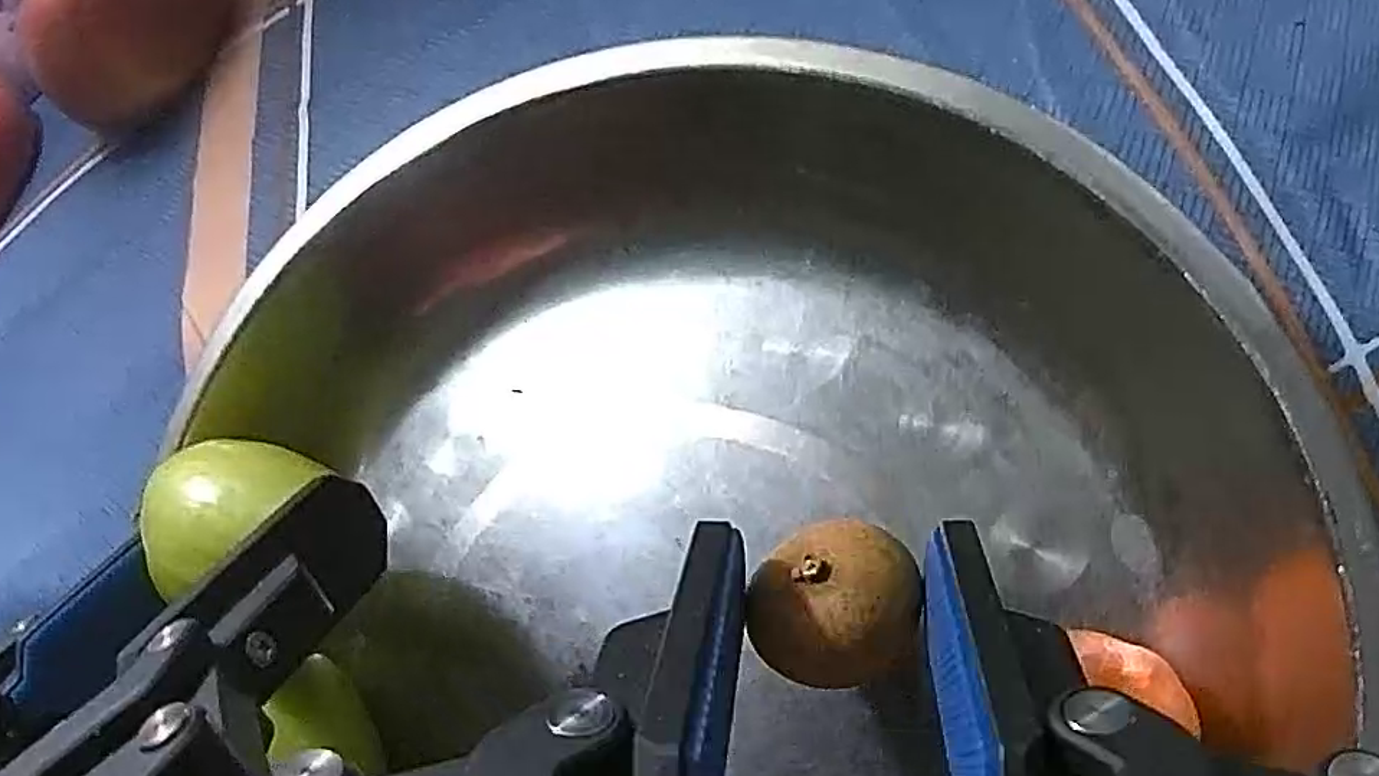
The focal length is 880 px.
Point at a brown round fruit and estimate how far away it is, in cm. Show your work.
Location: (839, 589)
Opposite edges: (833, 521), (833, 687)
Size in pixels = 687 - 521 = 166 px
True size ~ 2.3 cm
Depth = focal length * true size / size in pixels = 880 * 2.3 / 166 = 12.2 cm
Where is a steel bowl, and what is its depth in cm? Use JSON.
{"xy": [759, 284], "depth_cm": 16.5}
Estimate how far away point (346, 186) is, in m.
0.156
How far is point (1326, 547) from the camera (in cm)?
10.4
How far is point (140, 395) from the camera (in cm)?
18.6
